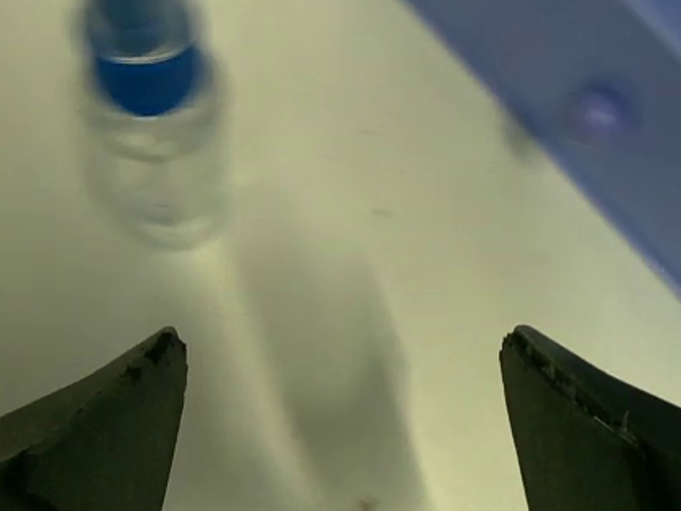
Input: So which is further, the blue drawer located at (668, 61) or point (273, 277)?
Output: point (273, 277)
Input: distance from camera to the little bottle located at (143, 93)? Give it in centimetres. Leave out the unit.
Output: 12
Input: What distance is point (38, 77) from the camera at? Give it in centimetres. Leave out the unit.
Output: 21
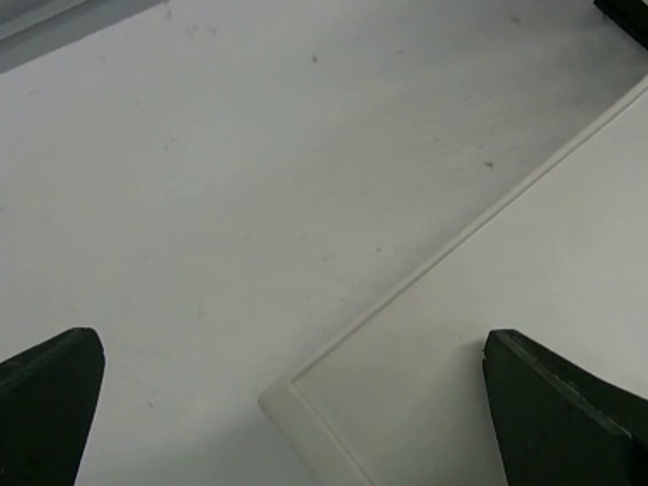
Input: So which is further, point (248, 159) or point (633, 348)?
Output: point (248, 159)
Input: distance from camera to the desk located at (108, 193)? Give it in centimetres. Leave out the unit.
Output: 36
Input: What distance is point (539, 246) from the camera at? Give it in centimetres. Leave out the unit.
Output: 15
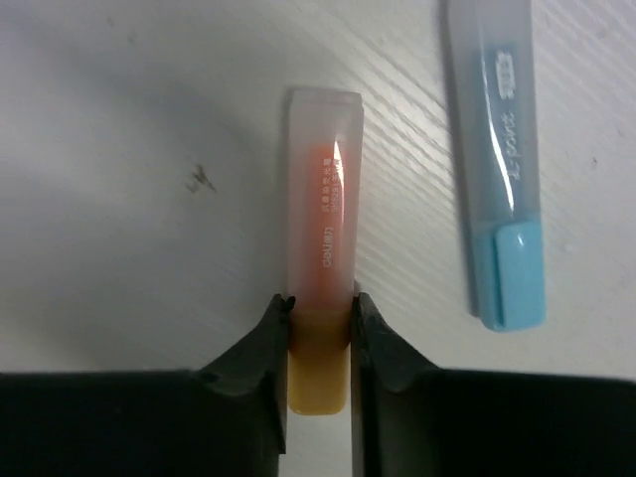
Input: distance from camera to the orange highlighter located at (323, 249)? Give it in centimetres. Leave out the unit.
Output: 13
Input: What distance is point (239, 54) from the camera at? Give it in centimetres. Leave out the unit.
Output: 12
